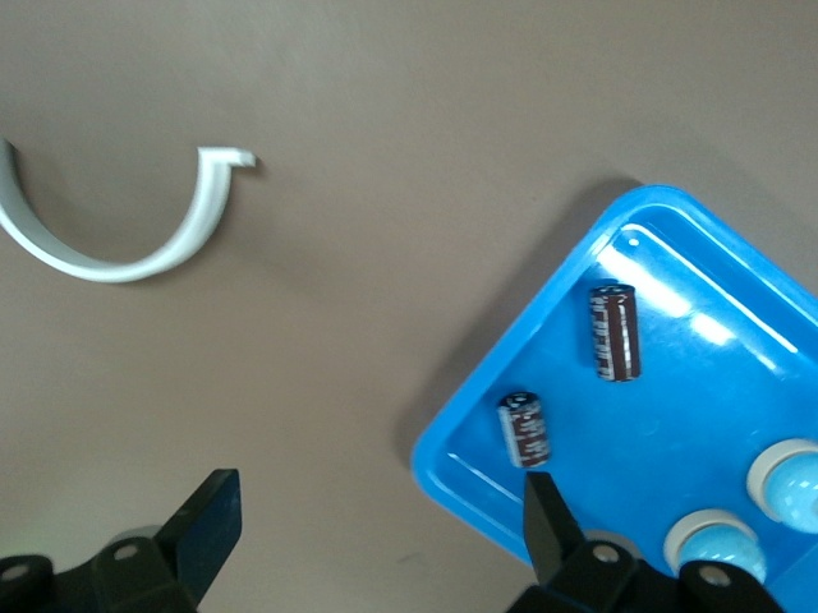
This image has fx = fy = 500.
If I'm looking through this camera, how far away is the white curved clip at [217, 160]?

31 centimeters

Before I go further, how long is the capacitor at [617, 360]?

6 centimeters

the capacitor at [617, 360] how wide

3 centimeters

What's the distance to the capacitor at [617, 360] from the camera position?

33 centimeters

